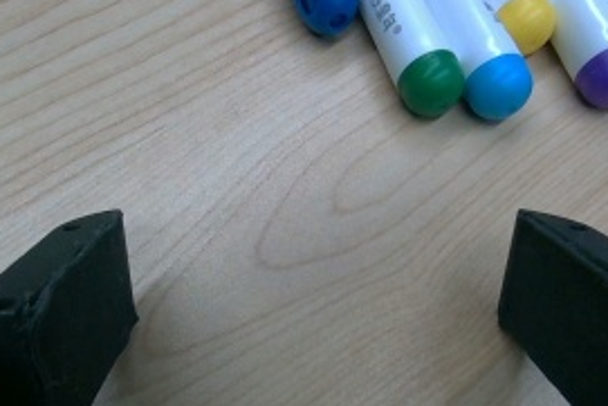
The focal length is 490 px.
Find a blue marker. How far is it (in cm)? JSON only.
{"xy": [321, 16], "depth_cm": 12.4}
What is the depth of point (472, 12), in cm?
11.8
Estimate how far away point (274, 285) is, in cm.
10.4
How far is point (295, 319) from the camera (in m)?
0.10
